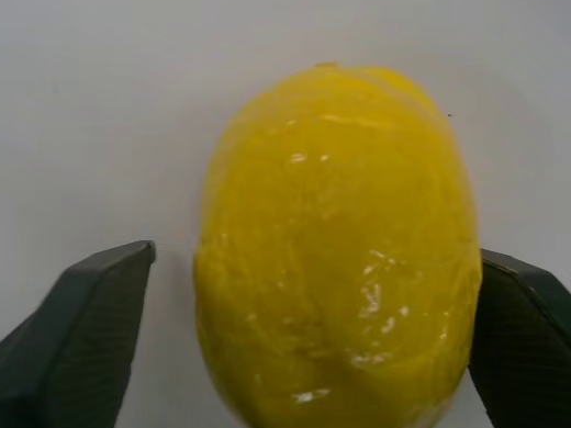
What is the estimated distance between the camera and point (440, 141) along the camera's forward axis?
0.08 m

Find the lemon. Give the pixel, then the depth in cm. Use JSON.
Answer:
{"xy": [337, 265], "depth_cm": 6.4}

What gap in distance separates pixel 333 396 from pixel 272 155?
1.52 inches

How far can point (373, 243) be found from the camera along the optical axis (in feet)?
0.21

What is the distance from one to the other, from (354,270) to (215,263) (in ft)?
0.07

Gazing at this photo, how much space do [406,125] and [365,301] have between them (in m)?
0.03

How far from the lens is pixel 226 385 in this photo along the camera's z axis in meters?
0.07

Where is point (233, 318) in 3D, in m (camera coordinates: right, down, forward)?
(-0.008, 0.017, 0.068)

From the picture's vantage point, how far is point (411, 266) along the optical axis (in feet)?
0.22

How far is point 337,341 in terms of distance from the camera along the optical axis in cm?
6.4

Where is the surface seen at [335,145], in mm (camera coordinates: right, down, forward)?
(8, -11, 68)

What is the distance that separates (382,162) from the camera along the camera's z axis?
0.07 m

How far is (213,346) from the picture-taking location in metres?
0.07

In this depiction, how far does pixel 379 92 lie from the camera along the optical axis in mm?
75
